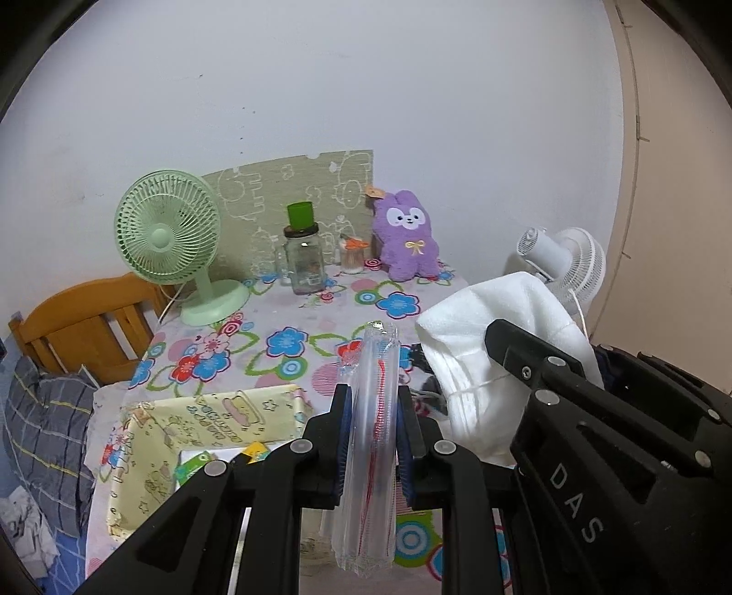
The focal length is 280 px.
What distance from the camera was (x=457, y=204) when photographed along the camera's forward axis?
0.703m

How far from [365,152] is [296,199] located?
199mm

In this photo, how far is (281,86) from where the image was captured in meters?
0.440

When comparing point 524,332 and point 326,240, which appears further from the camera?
point 326,240

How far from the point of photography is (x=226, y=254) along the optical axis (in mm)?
631

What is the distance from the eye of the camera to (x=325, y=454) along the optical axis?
0.072 meters

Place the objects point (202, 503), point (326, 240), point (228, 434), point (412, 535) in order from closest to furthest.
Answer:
point (202, 503) < point (412, 535) < point (228, 434) < point (326, 240)

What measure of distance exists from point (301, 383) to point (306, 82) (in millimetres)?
622

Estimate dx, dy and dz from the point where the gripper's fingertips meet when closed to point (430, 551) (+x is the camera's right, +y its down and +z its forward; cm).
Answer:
(5.8, 18.3, 6.2)

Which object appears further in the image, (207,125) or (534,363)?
(207,125)

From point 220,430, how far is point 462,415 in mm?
254

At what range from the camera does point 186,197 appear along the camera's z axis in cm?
35.2

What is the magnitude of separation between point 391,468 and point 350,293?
19.79 inches

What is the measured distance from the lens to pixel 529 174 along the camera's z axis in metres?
0.684

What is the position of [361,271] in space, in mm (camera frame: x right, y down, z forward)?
(-17, -115, 666)

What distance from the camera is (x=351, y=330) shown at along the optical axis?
482mm

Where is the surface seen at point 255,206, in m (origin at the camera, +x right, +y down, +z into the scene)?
(-0.267, -0.268, 0.590)

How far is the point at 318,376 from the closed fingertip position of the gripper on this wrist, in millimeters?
278

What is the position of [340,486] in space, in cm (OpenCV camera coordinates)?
(-0.8, 4.5, 6.7)

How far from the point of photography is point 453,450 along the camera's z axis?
7.2 cm

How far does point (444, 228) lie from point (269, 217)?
0.464 meters

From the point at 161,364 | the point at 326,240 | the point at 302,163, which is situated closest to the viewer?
the point at 161,364

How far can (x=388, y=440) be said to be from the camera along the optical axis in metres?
0.098

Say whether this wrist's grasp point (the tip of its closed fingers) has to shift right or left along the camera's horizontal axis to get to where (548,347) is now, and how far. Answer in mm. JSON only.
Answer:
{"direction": "right", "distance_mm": 67}

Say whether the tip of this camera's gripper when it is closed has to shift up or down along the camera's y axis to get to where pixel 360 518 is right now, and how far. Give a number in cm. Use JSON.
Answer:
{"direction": "down", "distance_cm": 3.4}

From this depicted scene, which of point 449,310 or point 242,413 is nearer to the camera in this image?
point 449,310

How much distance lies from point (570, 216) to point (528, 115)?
42.8cm
